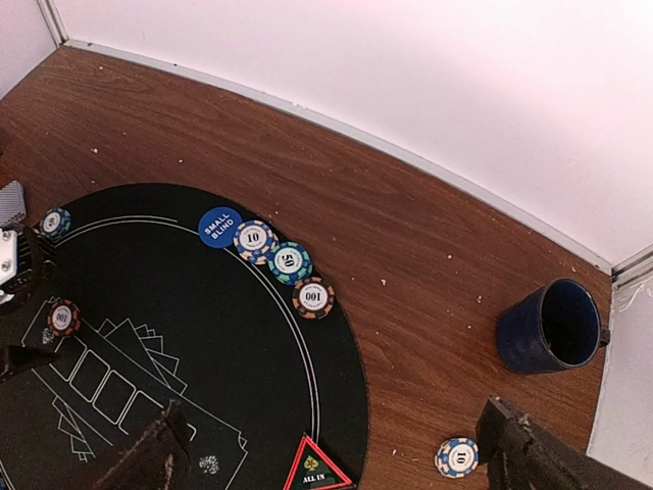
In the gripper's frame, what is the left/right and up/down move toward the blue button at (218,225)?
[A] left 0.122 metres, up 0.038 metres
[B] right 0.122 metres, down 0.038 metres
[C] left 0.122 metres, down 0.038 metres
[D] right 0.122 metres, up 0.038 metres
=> C
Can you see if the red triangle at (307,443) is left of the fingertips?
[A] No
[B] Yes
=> B
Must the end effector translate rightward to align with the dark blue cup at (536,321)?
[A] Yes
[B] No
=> A
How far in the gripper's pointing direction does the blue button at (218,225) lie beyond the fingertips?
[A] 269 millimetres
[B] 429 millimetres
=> A
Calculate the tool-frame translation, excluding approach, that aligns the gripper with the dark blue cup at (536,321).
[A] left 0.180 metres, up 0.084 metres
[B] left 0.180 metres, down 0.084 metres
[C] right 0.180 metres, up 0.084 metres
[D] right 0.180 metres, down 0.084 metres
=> D
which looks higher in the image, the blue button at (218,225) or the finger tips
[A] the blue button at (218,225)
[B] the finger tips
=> A
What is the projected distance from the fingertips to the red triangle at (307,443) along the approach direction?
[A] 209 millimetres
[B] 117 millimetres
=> B
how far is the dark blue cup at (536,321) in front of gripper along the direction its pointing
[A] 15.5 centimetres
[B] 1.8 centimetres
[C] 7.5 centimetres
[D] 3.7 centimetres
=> A
